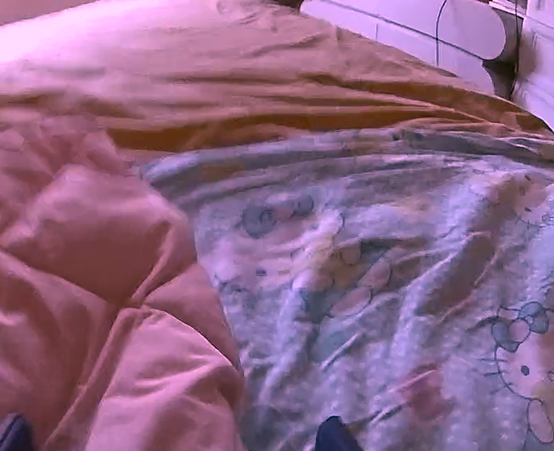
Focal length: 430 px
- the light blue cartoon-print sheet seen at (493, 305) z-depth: 22.4 cm
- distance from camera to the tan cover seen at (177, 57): 56.9 cm
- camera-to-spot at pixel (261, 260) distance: 23.6 cm
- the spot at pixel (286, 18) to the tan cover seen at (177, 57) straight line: 37.8 cm
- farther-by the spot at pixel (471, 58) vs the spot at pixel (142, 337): 105.9 cm
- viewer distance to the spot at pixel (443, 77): 55.9 cm
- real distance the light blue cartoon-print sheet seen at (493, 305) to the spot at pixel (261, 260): 13.7 cm
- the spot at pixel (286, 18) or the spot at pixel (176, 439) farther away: the spot at pixel (286, 18)
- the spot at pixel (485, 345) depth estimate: 20.1 cm
